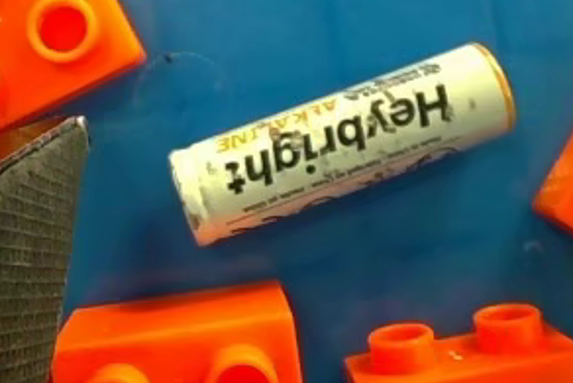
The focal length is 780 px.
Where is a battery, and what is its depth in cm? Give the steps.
Position in the image: (383, 128)
Opposite edges: (181, 202), (507, 82)
Span in pixels = sqrt((507 - 181)**2 + (202 - 82)**2) = 347 px
Actual span ~ 5.1 cm
Depth = focal length * actual span / span in pixels = 780 * 5.1 / 347 = 11.5 cm
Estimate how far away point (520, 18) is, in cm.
12.7
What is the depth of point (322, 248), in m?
0.123
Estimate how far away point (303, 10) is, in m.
0.126
